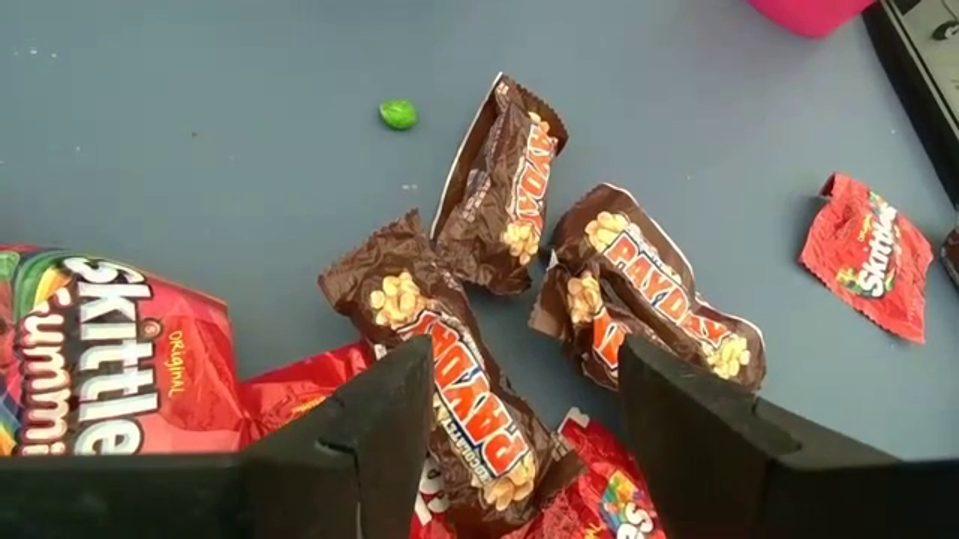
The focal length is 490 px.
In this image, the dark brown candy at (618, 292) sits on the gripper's right.
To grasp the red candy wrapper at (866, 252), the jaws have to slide right.
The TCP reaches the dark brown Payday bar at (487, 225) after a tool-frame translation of 0.9 centimeters left, 1.3 centimeters up and 6.3 centimeters forward.
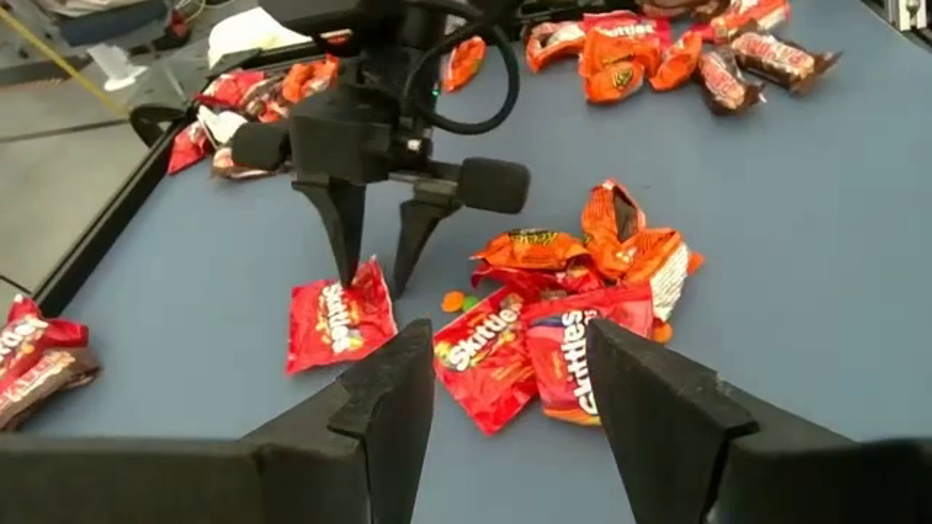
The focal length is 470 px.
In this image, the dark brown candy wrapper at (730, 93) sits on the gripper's right.
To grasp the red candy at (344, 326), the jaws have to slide left.
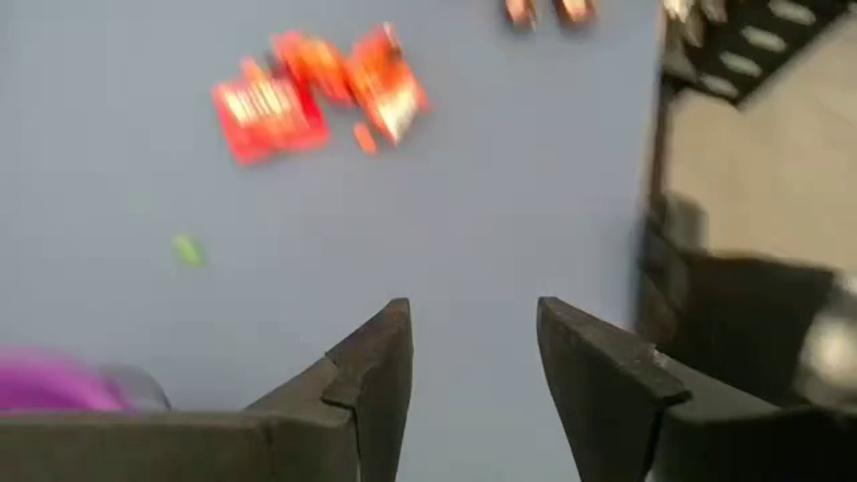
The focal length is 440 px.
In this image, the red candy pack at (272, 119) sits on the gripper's left.
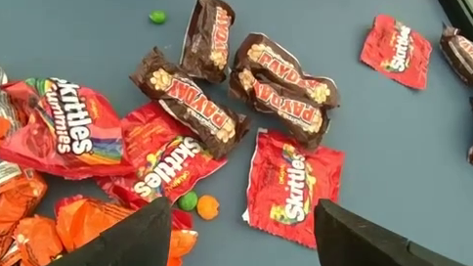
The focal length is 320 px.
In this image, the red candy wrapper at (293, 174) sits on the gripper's right.
